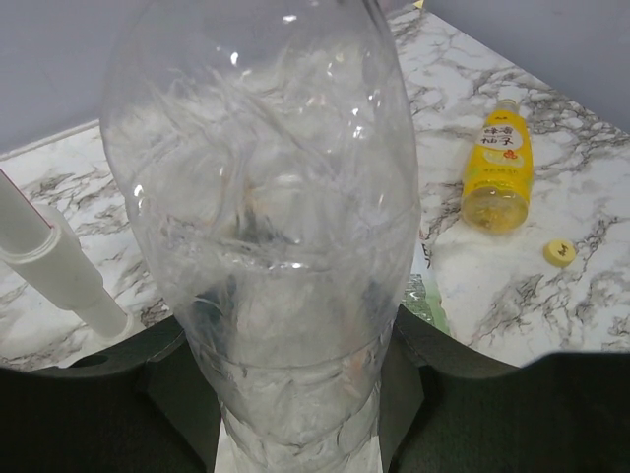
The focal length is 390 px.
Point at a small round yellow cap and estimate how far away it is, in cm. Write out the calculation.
Position in the image: (558, 251)
Edge pixels: (549, 242), (569, 262)
Apparent size = sqrt((569 - 549)**2 + (262 - 242)**2) = 28 px
True size ~ 2.9 cm
Depth = focal length * true size / apparent size = 390 * 2.9 / 28 = 40.4 cm
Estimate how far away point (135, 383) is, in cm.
6.4
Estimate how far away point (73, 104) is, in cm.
51.7
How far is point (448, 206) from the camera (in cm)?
46.5
